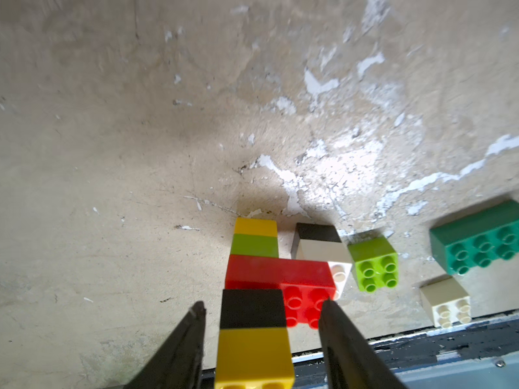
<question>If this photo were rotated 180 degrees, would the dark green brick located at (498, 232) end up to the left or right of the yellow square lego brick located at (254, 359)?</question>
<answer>left</answer>
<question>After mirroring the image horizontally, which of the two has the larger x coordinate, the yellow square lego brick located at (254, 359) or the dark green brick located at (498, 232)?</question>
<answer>the yellow square lego brick</answer>
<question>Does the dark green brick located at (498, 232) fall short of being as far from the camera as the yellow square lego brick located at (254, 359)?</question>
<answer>no</answer>
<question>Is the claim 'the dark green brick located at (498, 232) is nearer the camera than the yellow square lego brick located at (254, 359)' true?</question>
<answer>no</answer>
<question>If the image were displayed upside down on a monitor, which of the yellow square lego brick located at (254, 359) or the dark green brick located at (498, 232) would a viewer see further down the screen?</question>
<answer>the dark green brick</answer>
